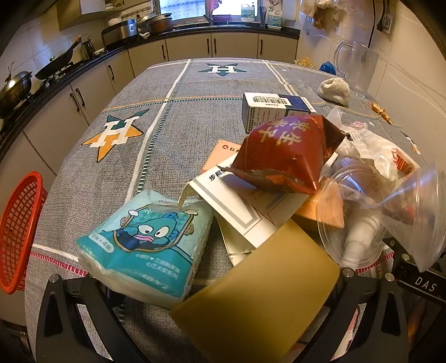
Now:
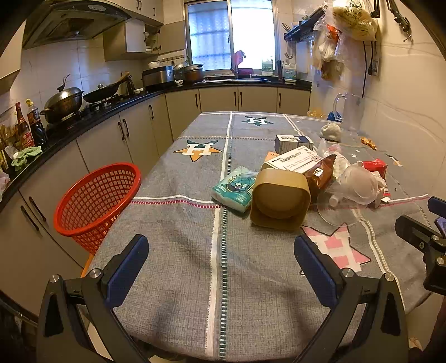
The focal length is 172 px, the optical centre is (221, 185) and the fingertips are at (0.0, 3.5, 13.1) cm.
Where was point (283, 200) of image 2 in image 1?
out of view
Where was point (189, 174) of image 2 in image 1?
[84, 194]
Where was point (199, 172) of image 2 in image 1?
[98, 188]
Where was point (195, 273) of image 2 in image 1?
out of view
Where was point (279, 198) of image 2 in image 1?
out of view
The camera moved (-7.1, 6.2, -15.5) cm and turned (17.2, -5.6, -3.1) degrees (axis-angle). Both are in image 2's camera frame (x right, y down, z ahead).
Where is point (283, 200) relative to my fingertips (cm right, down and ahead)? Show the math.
In image 1: out of view, so can't triangulate
Depth ≈ 17.3 cm
Right of the camera ≈ 6.6 cm
Down from the camera ≈ 1.5 cm
From the fingertips = (right, down, depth) - fingertips = (6.6, 1.5, 17.3) - (0.0, 3.5, 13.1) = (6.6, -2.0, 4.2) cm
Between the fingers? no
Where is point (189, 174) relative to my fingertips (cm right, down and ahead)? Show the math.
In image 1: (84, 194)
Lens distortion: too large to triangulate
Depth ≈ 29.0 cm
Right of the camera = (x - centre x) · depth / focal length = (189 - 221) · 29.0 / 172 = -5.4 cm
Down from the camera = (y - centre y) · depth / focal length = (174 - 185) · 29.0 / 172 = -1.9 cm
From the fingertips = (right, down, depth) - fingertips = (-5.4, -1.9, 29.0) - (0.0, 3.5, 13.1) = (-5.4, -5.4, 15.9) cm
Between the fingers? no
